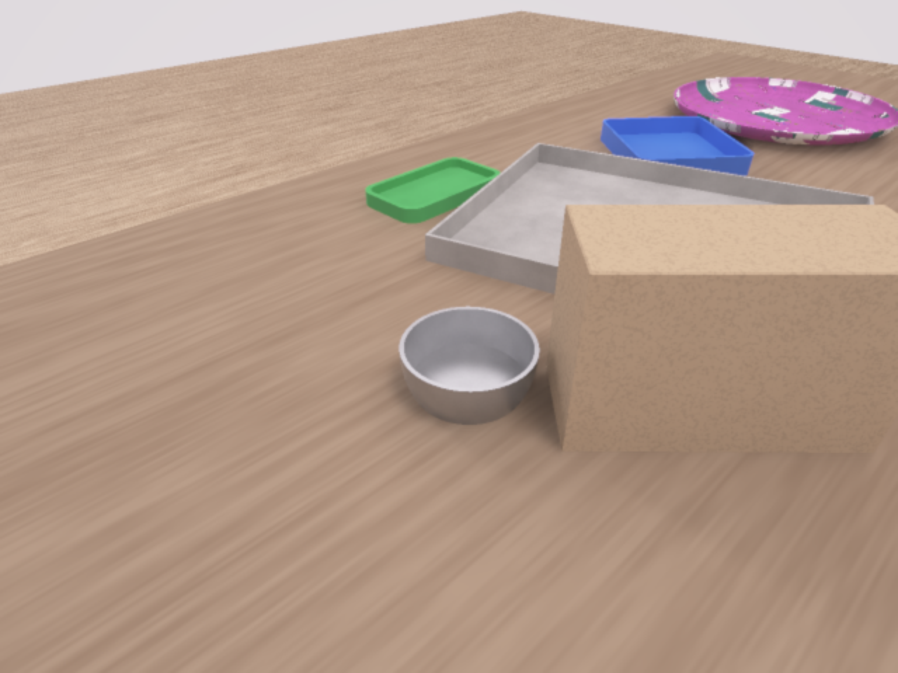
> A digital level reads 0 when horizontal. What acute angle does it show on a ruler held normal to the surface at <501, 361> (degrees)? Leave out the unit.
89
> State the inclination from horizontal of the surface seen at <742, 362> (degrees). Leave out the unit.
90
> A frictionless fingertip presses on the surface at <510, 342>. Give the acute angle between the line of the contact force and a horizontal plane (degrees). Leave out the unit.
12
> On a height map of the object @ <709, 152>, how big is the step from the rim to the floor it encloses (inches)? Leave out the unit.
0.7
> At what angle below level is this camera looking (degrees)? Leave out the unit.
36
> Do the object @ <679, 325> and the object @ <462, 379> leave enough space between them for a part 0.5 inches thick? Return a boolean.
False
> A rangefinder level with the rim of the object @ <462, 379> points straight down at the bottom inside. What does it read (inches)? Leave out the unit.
0.9
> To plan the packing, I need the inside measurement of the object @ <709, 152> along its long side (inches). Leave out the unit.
4.8
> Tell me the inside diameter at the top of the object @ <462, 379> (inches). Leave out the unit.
2.7
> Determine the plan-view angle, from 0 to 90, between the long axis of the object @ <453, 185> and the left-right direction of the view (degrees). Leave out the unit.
45
